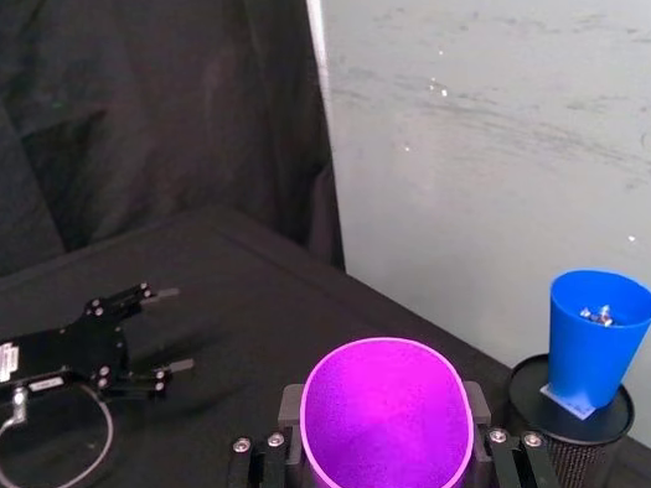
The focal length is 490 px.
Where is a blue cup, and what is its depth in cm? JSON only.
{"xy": [590, 353], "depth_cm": 30.3}
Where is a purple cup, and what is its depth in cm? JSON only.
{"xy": [387, 424], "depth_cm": 17.0}
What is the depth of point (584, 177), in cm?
63.6
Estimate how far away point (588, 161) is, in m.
0.62
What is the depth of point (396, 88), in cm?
84.6
